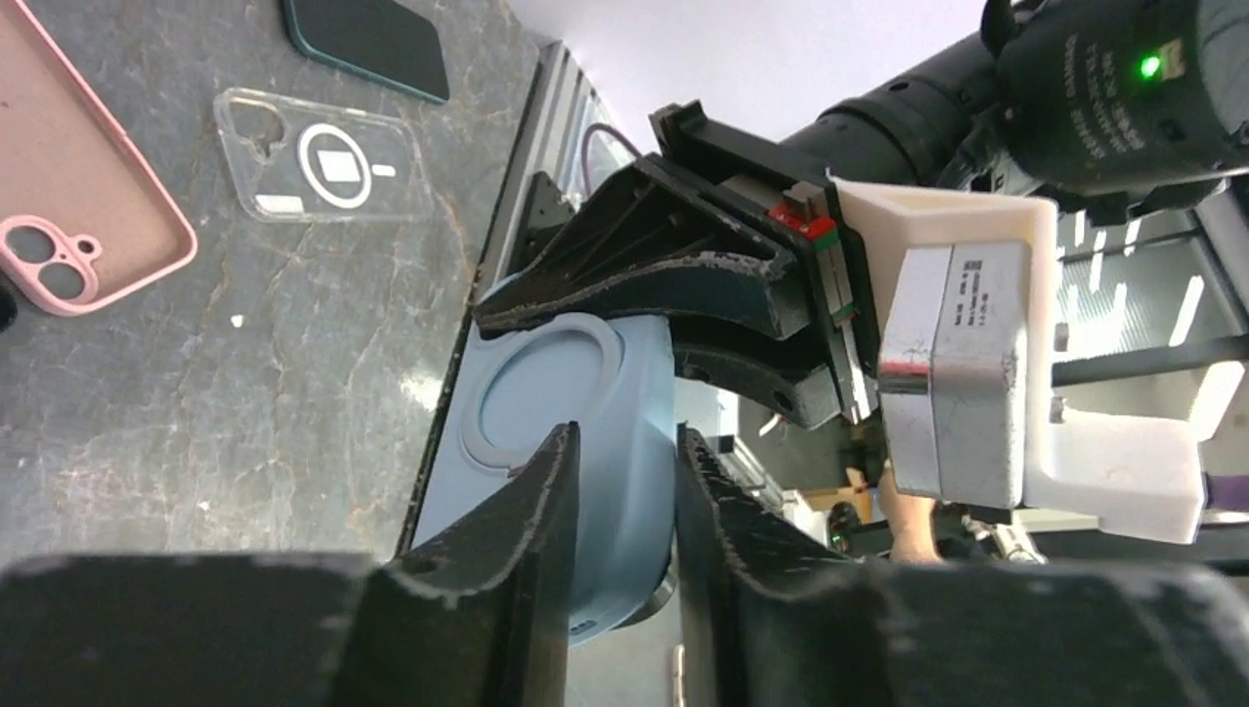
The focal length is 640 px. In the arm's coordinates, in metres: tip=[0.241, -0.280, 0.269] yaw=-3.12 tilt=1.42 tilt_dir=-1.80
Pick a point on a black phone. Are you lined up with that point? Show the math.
Black phone: at (370, 37)
Spot straight below the gripper: (627, 434)
Error right in the image ~ 0.062 m (measured in the arm's xy plane; from this camera angle, the point appears left of the landing spot)
Error up in the image ~ 0.354 m
Image right, in the arm's axes = (cos(yaw), sin(yaw)) = (cos(-3.12), sin(-3.12)) = (-1.000, -0.022)
Image up, in the arm's axes = (-sin(yaw), cos(yaw)) = (0.022, -1.000)
Move = error right * image right + error up * image up = 0.062 * (-1.000, -0.022) + 0.354 * (0.022, -1.000) = (-0.054, -0.355) m
Target = tip + move = (0.241, -0.280) + (-0.054, -0.355) = (0.187, -0.635) m
Length of the move = sqrt((-0.054)**2 + (-0.355)**2) = 0.359 m
Lined up (within 0.02 m)? 0.359 >= 0.02, so no
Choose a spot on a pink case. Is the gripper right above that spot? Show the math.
Pink case: at (84, 192)
Spot straight below the gripper: (627, 434)
Error right in the image ~ -0.053 m
Error up in the image ~ 0.141 m
Image right, in the arm's axes = (cos(yaw), sin(yaw)) = (cos(-3.12), sin(-3.12)) = (-1.000, -0.022)
Image up, in the arm's axes = (-sin(yaw), cos(yaw)) = (0.022, -1.000)
Move = error right * image right + error up * image up = -0.053 * (-1.000, -0.022) + 0.141 * (0.022, -1.000) = (0.056, -0.140) m
Target = tip + move = (0.241, -0.280) + (0.056, -0.140) = (0.297, -0.420) m
Length of the move = sqrt(0.056**2 + (-0.140)**2) = 0.151 m
Lined up (within 0.02 m)? 0.151 >= 0.02, so no
